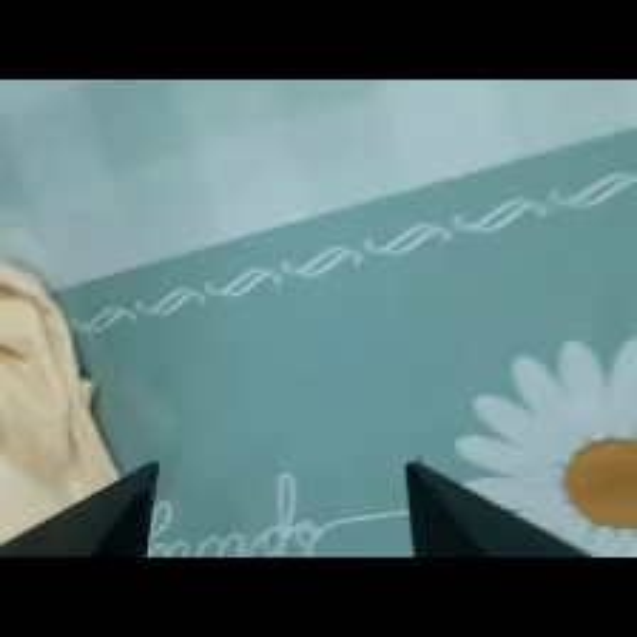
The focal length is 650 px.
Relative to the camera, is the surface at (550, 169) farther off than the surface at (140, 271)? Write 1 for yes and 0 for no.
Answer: 0
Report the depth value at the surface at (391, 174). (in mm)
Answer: 261
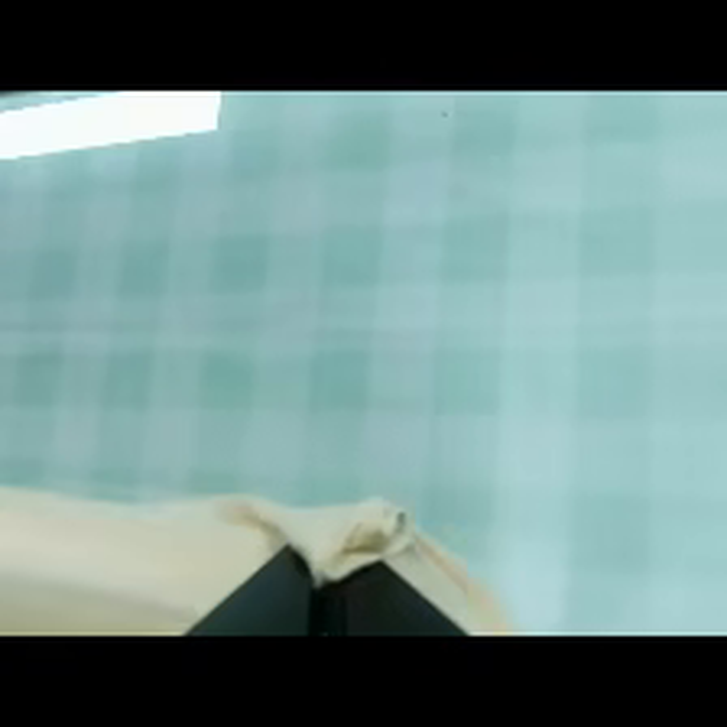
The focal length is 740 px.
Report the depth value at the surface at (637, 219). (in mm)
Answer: 407
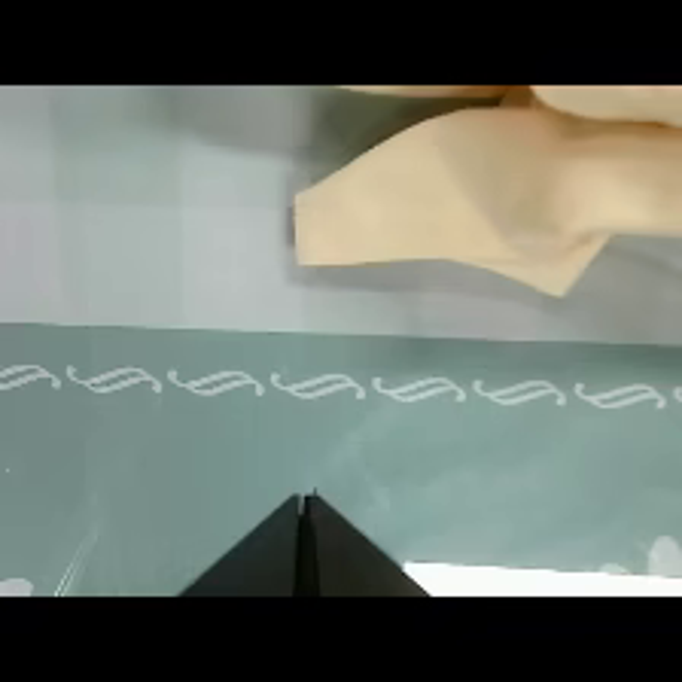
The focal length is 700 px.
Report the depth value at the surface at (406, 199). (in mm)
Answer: 216
